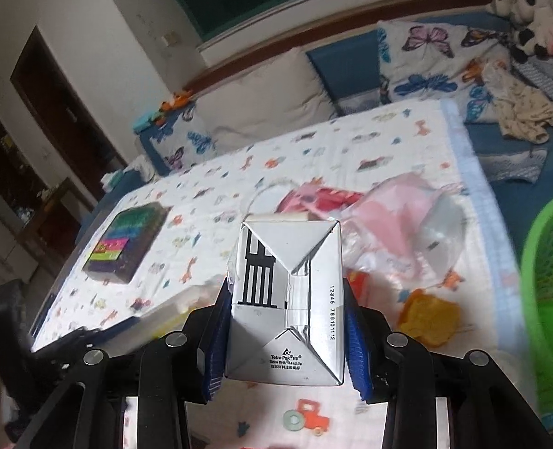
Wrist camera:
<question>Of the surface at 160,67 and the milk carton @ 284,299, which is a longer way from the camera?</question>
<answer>the surface at 160,67</answer>
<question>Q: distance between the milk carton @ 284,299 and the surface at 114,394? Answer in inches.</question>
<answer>2.6 inches</answer>
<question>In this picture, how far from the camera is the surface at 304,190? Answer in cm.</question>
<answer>38.2 centimeters</answer>
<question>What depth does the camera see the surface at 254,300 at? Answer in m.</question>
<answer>0.099 meters</answer>
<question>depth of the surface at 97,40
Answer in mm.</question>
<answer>1309 millimeters</answer>
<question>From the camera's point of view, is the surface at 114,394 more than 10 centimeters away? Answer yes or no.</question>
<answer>no</answer>
